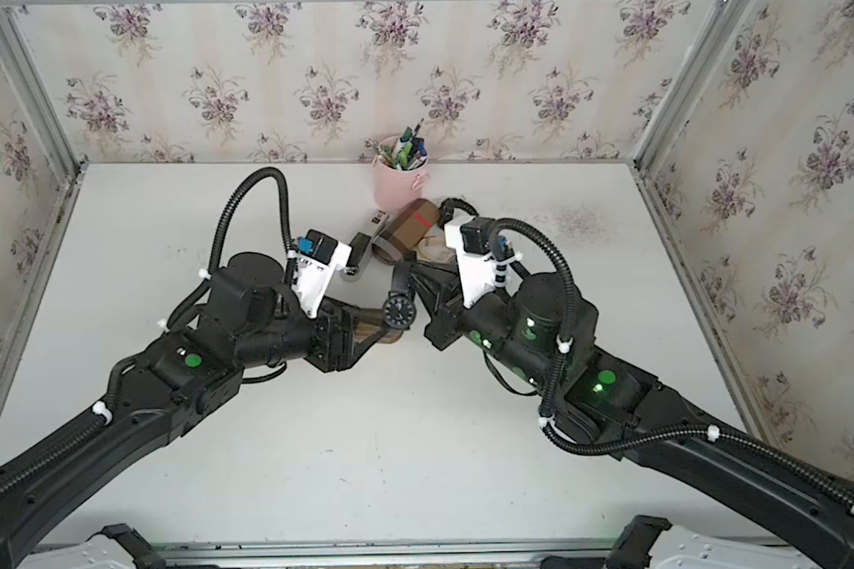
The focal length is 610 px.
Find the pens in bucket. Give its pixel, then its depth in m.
(409, 151), 1.070 m
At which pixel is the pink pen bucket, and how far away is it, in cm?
(395, 189), 108.7 cm
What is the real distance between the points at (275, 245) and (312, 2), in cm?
53.5
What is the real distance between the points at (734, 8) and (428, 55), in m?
0.494
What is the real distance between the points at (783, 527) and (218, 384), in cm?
46.7
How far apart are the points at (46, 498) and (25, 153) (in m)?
0.822
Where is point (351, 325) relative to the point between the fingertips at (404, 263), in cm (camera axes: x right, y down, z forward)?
-6.4, 6.2, -6.6
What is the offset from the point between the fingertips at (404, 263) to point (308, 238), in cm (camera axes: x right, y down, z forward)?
-11.1, -3.1, -4.3
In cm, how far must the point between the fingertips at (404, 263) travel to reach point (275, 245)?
15.9
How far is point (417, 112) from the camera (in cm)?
117.2
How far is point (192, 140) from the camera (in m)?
1.203
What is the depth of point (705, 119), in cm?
109.9
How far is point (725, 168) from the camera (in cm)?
104.5
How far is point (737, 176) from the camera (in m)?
1.015
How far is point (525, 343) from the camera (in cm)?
56.9
